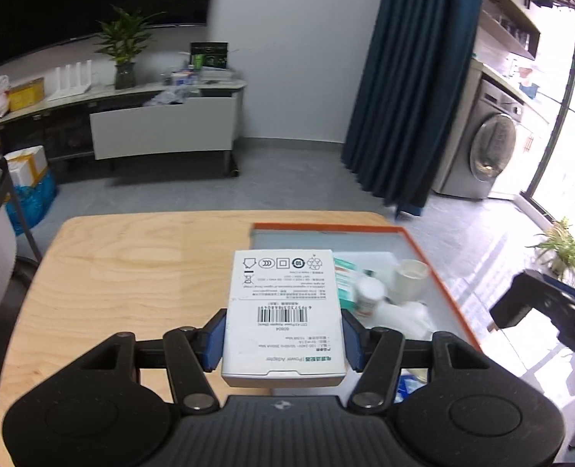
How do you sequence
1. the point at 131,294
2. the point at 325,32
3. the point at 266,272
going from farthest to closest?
the point at 325,32 → the point at 131,294 → the point at 266,272

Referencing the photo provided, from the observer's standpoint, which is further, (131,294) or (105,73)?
(105,73)

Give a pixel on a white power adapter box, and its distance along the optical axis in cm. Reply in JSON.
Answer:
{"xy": [284, 314], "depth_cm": 13.2}

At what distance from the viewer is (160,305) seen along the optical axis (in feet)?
0.978

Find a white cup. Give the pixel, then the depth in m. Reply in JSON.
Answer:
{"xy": [410, 277], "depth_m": 0.310}

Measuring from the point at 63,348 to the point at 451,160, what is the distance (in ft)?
6.182

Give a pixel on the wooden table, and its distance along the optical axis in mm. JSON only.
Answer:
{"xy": [112, 279], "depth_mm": 312}

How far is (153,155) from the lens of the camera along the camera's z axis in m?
1.465

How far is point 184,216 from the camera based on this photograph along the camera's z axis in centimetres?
43.7

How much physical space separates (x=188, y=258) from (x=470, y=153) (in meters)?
1.744

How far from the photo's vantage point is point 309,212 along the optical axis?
1.635 feet

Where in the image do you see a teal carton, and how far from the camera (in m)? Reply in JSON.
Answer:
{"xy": [345, 285], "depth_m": 0.287}

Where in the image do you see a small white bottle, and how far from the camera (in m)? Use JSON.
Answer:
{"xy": [368, 295], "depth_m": 0.283}

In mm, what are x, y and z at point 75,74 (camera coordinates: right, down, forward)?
(-1090, -851, 1006)

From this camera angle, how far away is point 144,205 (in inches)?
43.16

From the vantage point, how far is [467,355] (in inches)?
3.00

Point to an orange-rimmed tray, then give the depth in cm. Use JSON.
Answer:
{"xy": [431, 285], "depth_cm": 34.6}

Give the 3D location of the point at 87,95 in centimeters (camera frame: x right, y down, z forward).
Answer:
(-91.1, -65.5, 96.7)

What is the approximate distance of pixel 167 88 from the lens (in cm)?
102.4

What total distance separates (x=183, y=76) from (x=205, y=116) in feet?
0.910

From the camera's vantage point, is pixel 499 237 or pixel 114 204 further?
pixel 499 237

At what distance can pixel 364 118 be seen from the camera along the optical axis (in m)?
1.481

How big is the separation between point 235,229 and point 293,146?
1.444 metres
